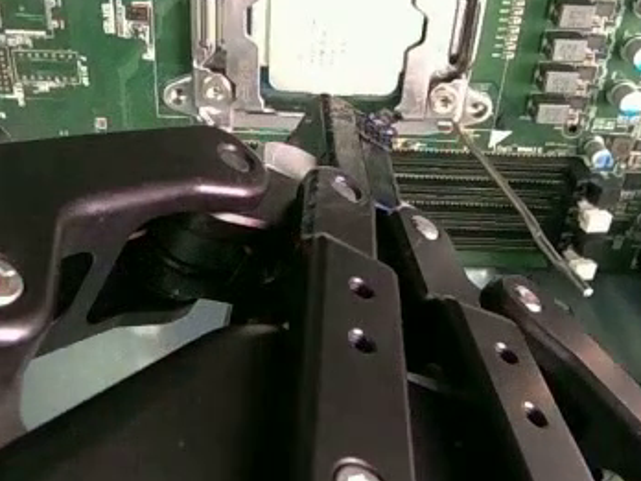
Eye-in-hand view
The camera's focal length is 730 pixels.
* **farthest of point (573, 328) and point (282, 89):** Point (282, 89)
* **farthest of point (612, 146) and point (297, 268):** Point (612, 146)
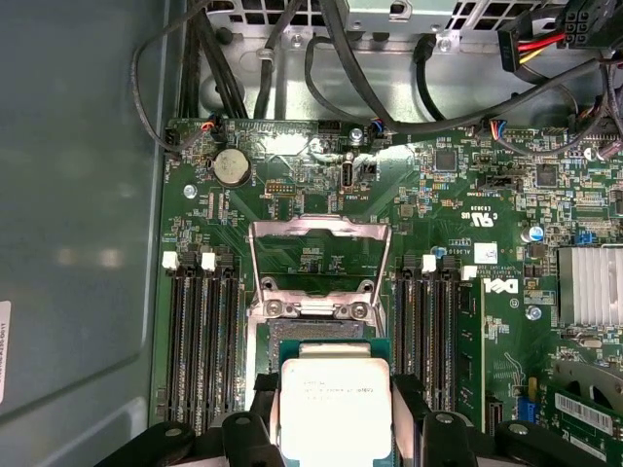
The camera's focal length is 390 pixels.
* **farthest of point (482, 376) and point (508, 324):** Point (508, 324)
